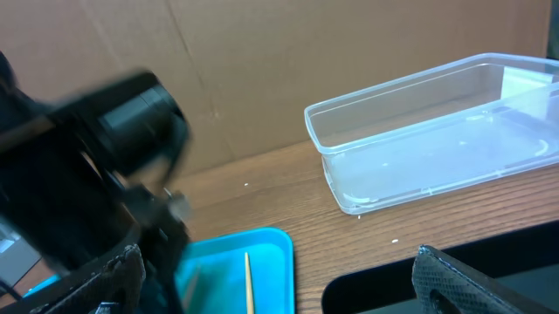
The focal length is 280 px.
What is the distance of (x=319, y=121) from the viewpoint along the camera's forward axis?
1.587 ft

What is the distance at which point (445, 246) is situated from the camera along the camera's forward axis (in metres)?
0.293

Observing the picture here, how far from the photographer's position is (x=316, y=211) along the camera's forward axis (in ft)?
1.347

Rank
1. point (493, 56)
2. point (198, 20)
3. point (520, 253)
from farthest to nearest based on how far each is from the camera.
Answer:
point (198, 20), point (493, 56), point (520, 253)

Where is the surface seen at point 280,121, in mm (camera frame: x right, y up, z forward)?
(8, 75, 620)

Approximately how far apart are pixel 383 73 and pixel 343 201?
1.061 feet

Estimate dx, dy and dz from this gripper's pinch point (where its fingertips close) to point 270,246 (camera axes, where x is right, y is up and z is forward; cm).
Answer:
(-0.8, -8.3, 27.4)

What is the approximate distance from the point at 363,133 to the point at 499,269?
0.975 feet

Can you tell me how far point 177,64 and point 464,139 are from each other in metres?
0.521

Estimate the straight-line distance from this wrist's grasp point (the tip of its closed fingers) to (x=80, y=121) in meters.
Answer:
0.159

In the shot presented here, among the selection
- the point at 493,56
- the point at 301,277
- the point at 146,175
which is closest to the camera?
the point at 146,175

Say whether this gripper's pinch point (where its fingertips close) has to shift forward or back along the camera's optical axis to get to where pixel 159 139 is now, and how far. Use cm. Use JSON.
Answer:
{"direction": "forward", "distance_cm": 11.3}

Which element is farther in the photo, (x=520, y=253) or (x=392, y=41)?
(x=392, y=41)

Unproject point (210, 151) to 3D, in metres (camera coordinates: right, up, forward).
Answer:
(-0.152, 0.010, 0.653)

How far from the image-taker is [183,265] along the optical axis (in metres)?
0.391

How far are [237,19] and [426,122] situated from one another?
390mm

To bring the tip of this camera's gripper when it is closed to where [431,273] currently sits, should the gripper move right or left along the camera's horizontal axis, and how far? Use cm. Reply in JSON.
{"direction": "right", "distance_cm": 4.6}

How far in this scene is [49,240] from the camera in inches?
7.04

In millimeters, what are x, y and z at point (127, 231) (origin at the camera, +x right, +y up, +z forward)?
(-111, -56, 209)

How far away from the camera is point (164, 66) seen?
1.863 ft

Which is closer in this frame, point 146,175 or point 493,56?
point 146,175

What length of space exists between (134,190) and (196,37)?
411 mm

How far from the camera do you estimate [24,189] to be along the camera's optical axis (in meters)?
0.165

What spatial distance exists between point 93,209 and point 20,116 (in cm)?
7.0

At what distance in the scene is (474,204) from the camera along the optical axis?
0.330 meters

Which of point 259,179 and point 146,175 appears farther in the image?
point 259,179

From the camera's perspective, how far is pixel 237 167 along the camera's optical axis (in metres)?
0.630
